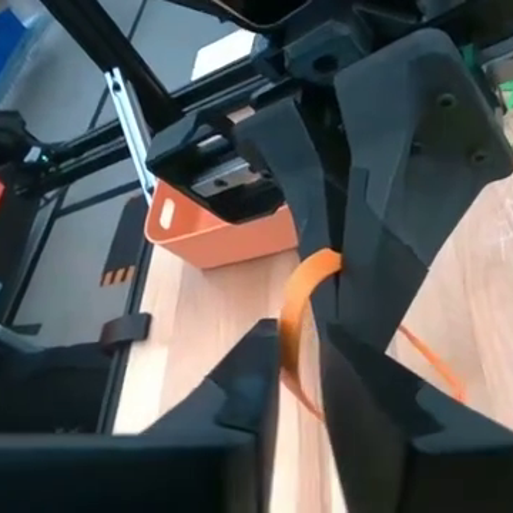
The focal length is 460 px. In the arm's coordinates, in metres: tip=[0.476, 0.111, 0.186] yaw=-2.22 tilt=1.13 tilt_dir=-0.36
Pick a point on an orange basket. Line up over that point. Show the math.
Orange basket: pixel (211, 242)
Spot straight below the gripper: (468, 495)
Error right in the picture ≈ -0.133 m
Error up in the picture ≈ 0.187 m
Picture right, in the arm's axes = (cos(yaw), sin(yaw)) = (cos(-2.22), sin(-2.22)) = (-0.605, -0.797)
Picture up, in the arm's axes = (-sin(yaw), cos(yaw)) = (0.797, -0.605)
Move = error right * picture right + error up * picture up = -0.133 * (-0.605, -0.797) + 0.187 * (0.797, -0.605) = (0.230, -0.007) m
Target = tip + move = (0.476, 0.111) + (0.230, -0.007) = (0.706, 0.104) m
Distance to move = sqrt(0.230^2 + (-0.007)^2) = 0.230 m
Lined up to begin with (within 0.02 m)? 0.230 >= 0.02, so no
